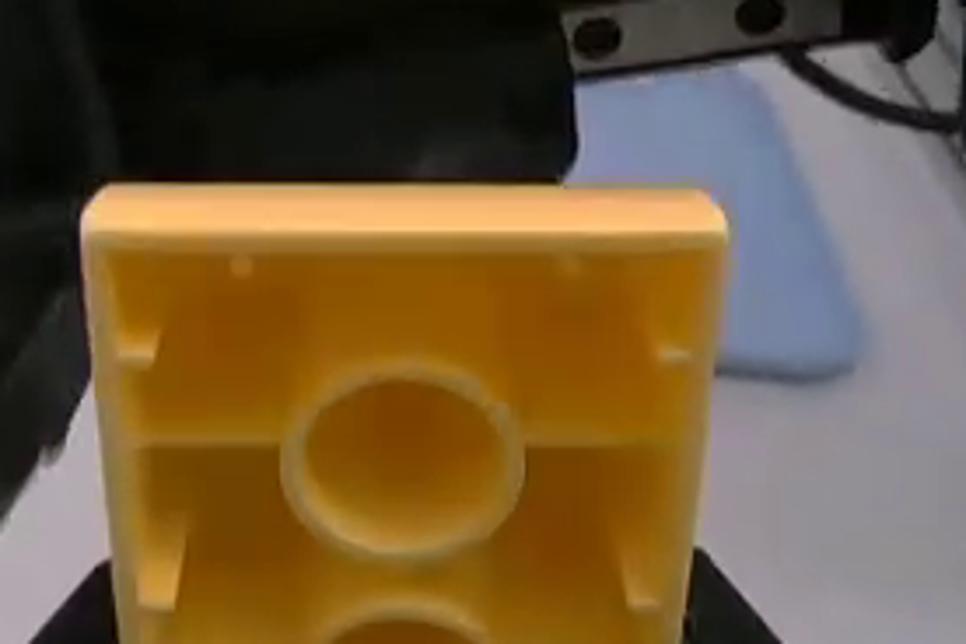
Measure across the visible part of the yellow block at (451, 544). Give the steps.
Real size ≈ 3.3 cm
Endpoints: (113, 544), (691, 544)
Size in the image = 691 - 113 = 578 px
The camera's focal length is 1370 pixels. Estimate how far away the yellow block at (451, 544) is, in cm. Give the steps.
Depth = focal length · real size / size in the image = 1370 · 3.3 / 578 = 7.8 cm
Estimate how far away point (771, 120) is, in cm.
75.6
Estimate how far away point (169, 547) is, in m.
0.080
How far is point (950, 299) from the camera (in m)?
0.626
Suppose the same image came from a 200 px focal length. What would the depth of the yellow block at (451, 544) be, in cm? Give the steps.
Depth = focal length · real size / size in the image = 200 · 3.3 / 578 = 1.1 cm
